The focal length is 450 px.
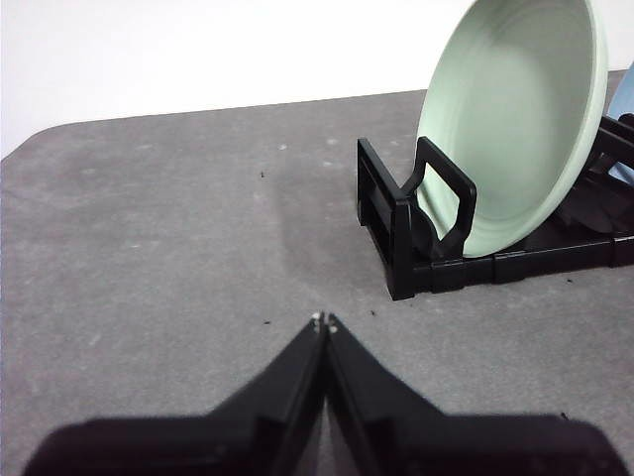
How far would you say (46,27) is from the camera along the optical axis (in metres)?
0.646

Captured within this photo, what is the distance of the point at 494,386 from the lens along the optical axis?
0.254 meters

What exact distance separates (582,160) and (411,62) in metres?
0.552

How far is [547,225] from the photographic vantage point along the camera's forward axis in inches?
14.87

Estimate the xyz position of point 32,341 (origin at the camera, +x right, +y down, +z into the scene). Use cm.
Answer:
(-19.7, 6.9, 30.4)

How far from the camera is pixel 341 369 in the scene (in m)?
0.095

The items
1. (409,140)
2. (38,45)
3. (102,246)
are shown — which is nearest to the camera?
(102,246)

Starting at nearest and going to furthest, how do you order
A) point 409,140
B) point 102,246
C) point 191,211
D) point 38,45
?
point 102,246, point 191,211, point 409,140, point 38,45

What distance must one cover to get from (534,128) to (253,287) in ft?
0.745

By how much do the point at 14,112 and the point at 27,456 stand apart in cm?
64.2

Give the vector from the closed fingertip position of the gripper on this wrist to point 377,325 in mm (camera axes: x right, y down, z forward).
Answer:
(36, 31, 167)

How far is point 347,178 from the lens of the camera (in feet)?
1.603

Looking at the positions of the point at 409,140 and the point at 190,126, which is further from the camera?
the point at 190,126

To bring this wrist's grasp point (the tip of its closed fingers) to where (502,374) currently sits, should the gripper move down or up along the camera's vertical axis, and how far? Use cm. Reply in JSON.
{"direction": "down", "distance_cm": 5.1}

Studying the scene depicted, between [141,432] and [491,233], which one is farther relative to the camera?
[491,233]

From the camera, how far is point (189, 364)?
0.919ft

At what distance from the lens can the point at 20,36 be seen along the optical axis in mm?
646

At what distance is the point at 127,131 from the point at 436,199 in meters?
0.490

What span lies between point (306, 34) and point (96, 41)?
0.310 m

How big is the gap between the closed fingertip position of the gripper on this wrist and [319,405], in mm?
25

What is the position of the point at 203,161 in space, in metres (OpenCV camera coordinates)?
(-0.149, -0.095, 0.555)

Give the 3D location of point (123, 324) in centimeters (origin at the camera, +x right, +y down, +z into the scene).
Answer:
(-13.9, 6.0, 31.3)

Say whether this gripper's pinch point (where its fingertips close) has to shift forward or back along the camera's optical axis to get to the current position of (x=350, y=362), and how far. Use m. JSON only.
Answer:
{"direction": "back", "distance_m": 0.034}

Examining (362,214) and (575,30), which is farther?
(362,214)

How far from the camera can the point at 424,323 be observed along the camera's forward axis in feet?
0.981

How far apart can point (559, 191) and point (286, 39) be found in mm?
559

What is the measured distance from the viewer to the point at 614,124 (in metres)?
0.373
